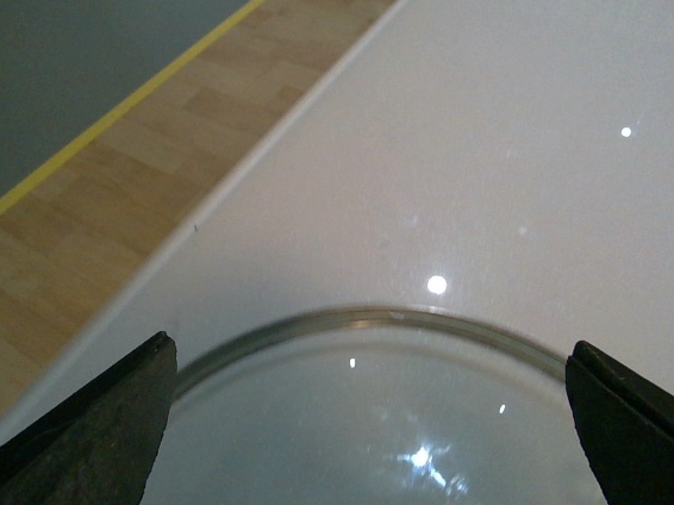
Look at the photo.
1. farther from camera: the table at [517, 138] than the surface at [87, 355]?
Yes
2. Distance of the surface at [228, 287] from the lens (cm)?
23.0 cm
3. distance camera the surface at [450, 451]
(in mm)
183 mm
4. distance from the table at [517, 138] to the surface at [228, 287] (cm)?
19.0 cm
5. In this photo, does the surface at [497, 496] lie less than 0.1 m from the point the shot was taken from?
No
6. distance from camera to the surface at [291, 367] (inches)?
8.1 in
